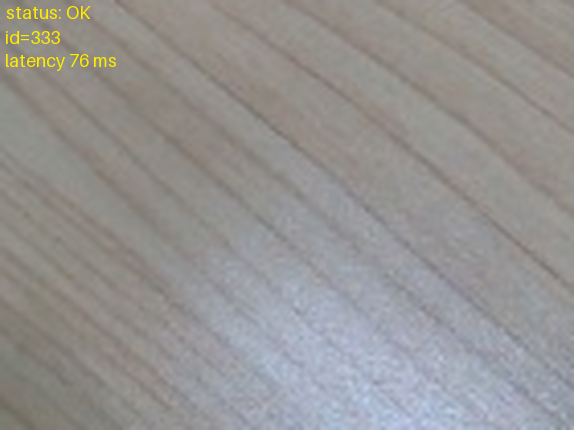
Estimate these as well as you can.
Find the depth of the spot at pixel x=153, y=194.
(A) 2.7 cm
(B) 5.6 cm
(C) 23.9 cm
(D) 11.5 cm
(D) 11.5 cm
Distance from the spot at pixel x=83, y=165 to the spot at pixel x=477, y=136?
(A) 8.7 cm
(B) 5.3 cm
(B) 5.3 cm
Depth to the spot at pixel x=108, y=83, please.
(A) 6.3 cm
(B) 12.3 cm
(B) 12.3 cm
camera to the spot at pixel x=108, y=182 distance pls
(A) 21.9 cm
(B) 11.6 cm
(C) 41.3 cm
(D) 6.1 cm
(B) 11.6 cm
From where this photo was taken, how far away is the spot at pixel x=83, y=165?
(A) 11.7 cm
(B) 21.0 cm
(A) 11.7 cm
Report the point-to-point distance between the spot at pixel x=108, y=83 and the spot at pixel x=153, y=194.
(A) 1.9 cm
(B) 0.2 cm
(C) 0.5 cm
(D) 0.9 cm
(A) 1.9 cm
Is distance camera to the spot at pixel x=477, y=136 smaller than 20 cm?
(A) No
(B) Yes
(B) Yes
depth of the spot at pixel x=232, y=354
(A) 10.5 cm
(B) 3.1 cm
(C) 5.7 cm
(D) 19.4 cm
(A) 10.5 cm
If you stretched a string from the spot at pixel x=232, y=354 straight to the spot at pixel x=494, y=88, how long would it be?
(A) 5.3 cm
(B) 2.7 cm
(A) 5.3 cm
